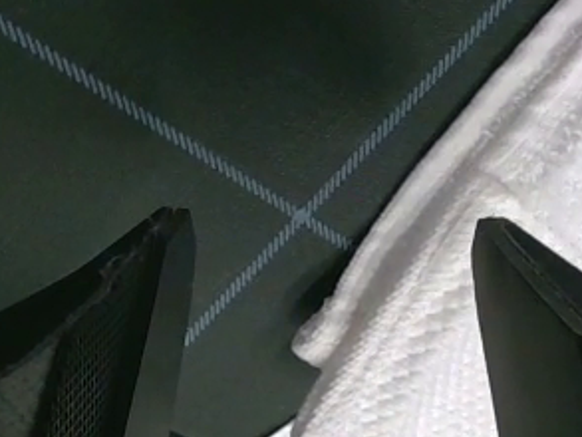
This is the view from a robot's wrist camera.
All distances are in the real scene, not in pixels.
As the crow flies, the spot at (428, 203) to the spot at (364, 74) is four centimetres.
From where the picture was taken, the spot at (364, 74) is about seventeen centimetres away.
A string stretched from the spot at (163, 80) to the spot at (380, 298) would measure seven centimetres.
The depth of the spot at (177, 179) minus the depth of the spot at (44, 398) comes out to nine centimetres.
